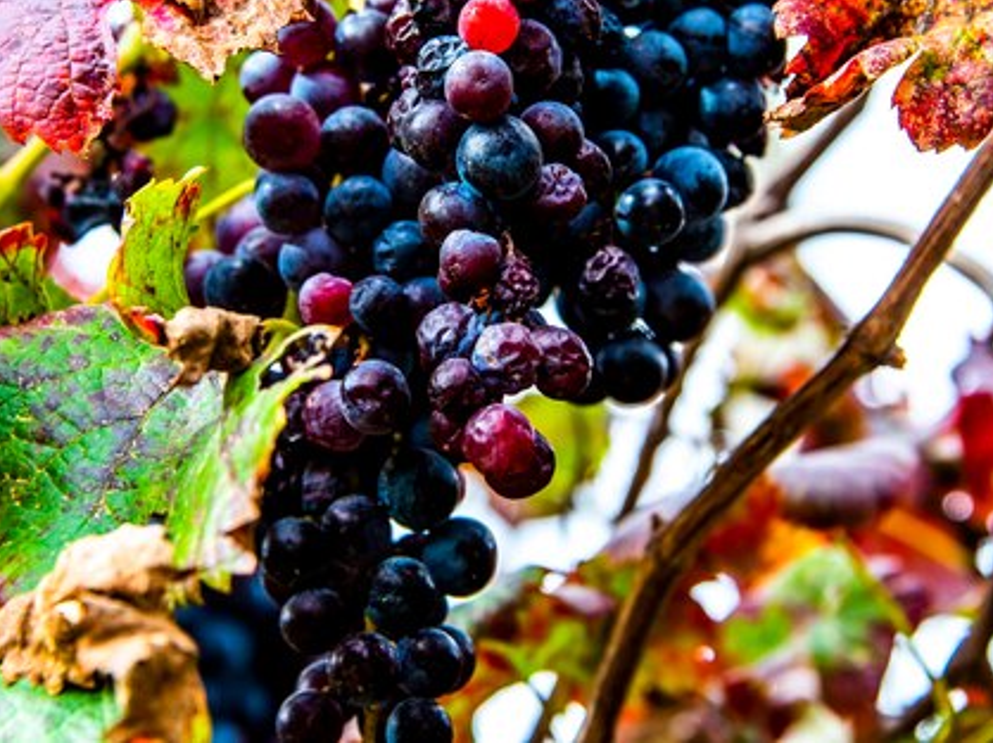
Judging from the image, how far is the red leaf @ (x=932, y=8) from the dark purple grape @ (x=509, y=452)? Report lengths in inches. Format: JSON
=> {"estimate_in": 4.4}
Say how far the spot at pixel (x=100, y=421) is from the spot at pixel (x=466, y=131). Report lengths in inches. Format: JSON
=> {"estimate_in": 3.1}
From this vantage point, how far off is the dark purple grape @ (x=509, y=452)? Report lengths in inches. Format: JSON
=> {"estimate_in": 15.8}
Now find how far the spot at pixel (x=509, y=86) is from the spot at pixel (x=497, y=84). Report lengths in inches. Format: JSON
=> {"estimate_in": 0.1}
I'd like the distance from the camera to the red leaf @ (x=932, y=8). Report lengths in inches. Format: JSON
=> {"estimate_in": 17.5}
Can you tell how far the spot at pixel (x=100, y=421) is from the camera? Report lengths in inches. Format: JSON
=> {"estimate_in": 16.9}
